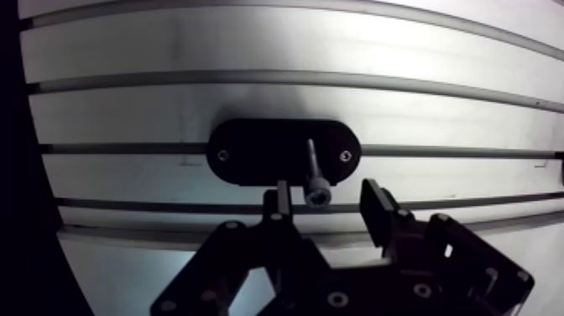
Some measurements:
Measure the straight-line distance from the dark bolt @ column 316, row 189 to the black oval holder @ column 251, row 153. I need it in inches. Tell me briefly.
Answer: Roughly 2.2 inches.
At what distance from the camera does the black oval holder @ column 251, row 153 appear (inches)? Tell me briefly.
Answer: 8.2 inches.
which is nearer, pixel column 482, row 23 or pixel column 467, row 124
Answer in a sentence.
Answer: Pretty sure it's pixel column 482, row 23.
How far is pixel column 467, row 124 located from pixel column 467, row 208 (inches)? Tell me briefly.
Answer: Looks like 3.4 inches.
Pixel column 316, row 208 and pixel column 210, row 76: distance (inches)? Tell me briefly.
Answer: 5.0 inches
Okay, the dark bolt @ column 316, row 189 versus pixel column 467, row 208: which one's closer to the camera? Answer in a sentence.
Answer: The dark bolt @ column 316, row 189 is in front.
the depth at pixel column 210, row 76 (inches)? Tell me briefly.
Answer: Looks like 7.9 inches.
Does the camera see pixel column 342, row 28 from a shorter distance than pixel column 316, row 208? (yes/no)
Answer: yes
